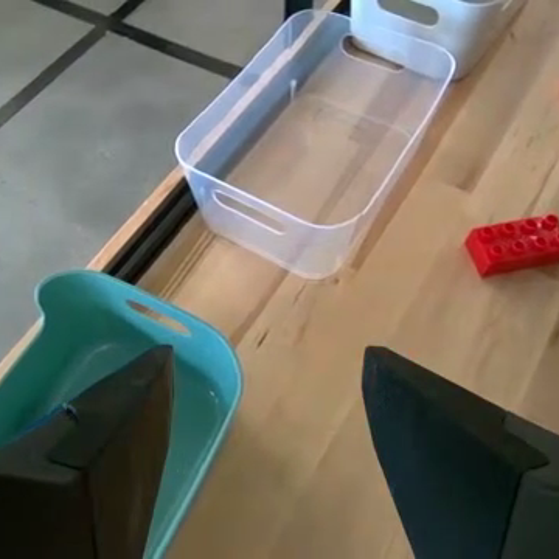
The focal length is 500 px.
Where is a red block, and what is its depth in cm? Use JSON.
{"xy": [527, 243], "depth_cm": 36.2}
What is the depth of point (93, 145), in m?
1.605
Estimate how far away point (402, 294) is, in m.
0.370
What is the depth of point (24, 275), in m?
1.387
